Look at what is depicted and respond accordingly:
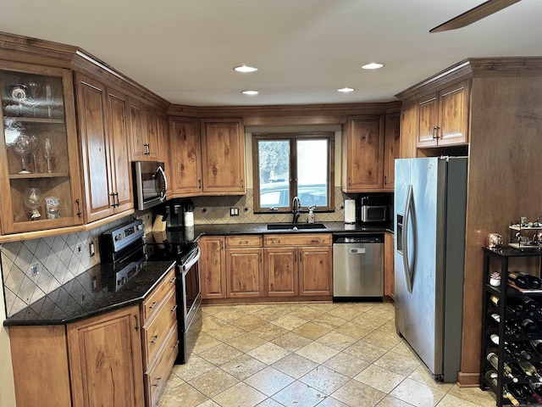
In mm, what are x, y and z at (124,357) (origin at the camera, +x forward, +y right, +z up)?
(2201, -868, -914)

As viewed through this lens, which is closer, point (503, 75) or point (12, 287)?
point (12, 287)

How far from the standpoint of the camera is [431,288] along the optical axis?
2.80 m

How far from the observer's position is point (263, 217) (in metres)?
4.96

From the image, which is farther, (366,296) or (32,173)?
(366,296)

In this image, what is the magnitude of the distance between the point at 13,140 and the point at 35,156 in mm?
144

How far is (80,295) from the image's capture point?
2.30m

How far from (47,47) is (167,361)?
220 cm

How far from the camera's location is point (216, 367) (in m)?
3.07

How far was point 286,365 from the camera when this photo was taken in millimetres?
3076

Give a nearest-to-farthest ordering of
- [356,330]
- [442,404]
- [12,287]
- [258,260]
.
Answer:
[12,287] → [442,404] → [356,330] → [258,260]

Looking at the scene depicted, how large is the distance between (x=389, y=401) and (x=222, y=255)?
238cm

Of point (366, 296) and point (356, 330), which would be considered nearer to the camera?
point (356, 330)

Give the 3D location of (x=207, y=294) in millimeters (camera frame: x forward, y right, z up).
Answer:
(4406, -761, -1083)

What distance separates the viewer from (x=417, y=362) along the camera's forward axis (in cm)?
309

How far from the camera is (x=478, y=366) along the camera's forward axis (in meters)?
2.77

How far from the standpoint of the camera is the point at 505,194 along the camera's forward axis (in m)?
2.65

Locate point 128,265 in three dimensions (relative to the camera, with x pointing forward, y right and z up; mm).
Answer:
(2961, -1141, -498)

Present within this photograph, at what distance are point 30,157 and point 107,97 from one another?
2.50ft

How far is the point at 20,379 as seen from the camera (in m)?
2.00

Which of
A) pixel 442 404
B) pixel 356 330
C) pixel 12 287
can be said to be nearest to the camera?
pixel 12 287

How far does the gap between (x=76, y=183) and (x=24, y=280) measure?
0.63 m

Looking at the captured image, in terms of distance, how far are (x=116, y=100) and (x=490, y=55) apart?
2649mm
